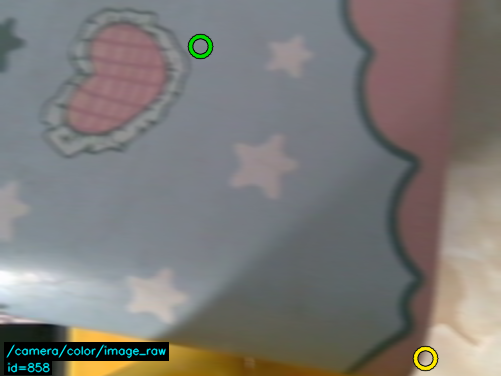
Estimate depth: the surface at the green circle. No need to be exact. 5 cm, roughly.
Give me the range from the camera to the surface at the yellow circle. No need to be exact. 18 cm from the camera.
